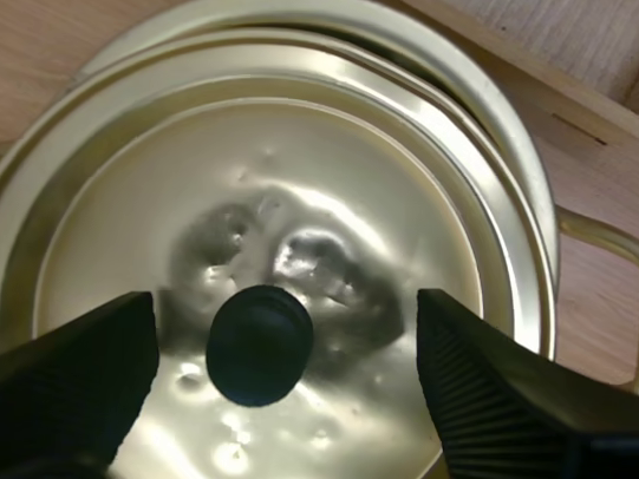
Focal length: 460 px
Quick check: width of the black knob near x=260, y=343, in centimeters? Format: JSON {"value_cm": 2.7}
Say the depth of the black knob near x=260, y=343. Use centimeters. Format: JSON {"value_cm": 11.7}
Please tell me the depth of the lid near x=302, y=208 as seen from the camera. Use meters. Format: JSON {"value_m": 0.138}
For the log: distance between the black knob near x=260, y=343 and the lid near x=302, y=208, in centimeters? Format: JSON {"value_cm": 4.1}
